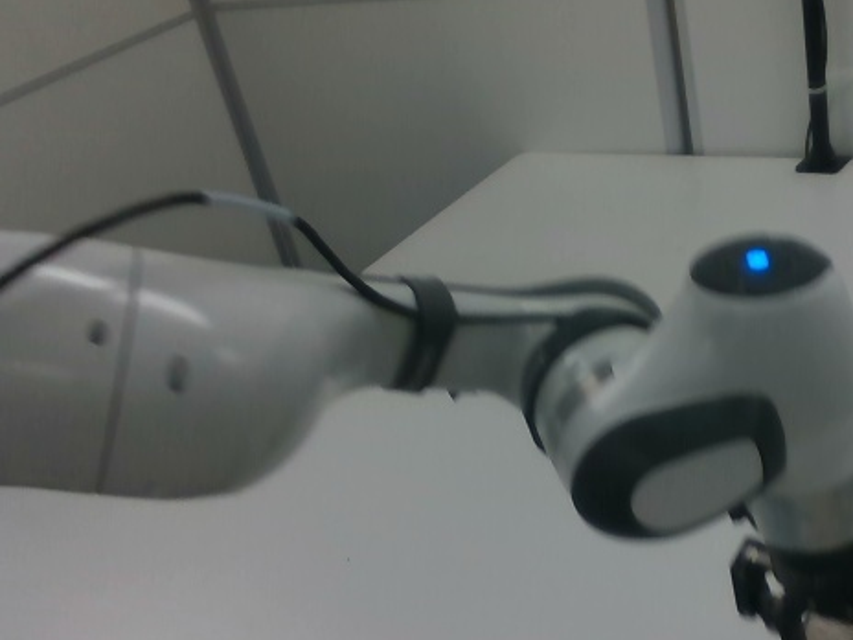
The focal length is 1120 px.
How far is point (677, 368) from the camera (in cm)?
54.8
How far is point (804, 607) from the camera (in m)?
0.714
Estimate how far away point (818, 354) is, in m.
0.551
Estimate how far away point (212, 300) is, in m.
0.463
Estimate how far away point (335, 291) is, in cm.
54.3
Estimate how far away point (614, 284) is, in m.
0.661
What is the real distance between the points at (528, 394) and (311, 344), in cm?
15.7
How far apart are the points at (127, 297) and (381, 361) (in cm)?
16.8
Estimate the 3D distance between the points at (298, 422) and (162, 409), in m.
0.064
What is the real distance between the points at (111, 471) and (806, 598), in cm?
40.4
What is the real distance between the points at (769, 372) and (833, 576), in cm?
16.5
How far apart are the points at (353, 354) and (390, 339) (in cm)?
2.8
